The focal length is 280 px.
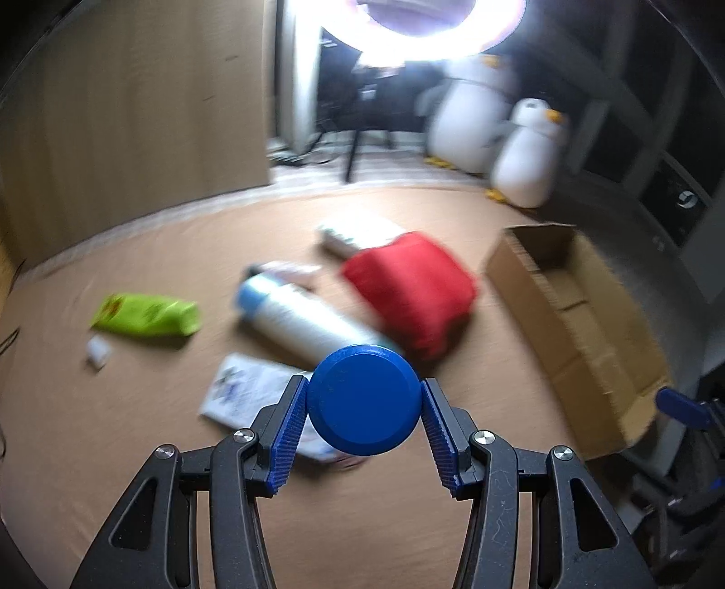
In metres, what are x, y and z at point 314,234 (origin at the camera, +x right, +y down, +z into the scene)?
(-0.058, -0.087, 0.313)

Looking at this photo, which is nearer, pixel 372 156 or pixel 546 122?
pixel 546 122

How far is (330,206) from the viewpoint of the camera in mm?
349

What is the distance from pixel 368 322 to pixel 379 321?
0.01 meters

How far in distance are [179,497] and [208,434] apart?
0.15 m

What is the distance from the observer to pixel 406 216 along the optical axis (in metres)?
0.35

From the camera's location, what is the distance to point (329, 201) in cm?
35.4

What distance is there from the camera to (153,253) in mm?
272

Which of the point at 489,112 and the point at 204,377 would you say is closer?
the point at 204,377

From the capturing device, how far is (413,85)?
413mm

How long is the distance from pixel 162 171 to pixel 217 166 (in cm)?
8.8

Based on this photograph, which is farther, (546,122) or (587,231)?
(587,231)

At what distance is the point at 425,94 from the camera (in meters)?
0.41

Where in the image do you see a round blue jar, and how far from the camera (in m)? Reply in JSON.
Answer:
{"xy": [365, 401], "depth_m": 0.103}

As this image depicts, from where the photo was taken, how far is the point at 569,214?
0.47m

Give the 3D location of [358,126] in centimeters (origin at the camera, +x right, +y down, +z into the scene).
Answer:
(-0.8, -27.4, 35.4)

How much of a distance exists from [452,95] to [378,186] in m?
0.24

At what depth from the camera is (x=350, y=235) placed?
10.89 inches
